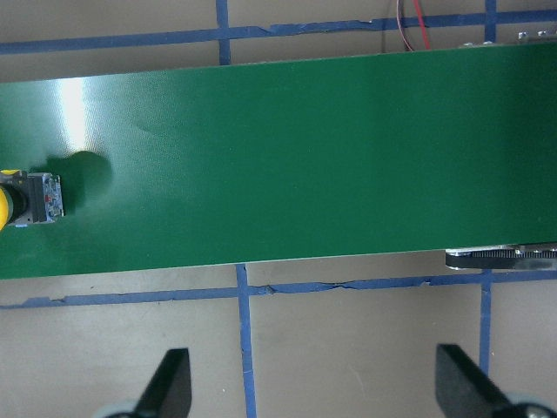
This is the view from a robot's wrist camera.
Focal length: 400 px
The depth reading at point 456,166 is 0.307 m.
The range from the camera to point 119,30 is 0.355 m.
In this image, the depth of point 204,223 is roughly 0.313 m.
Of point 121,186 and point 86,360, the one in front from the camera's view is point 121,186.
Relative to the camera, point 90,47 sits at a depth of 0.357 m.
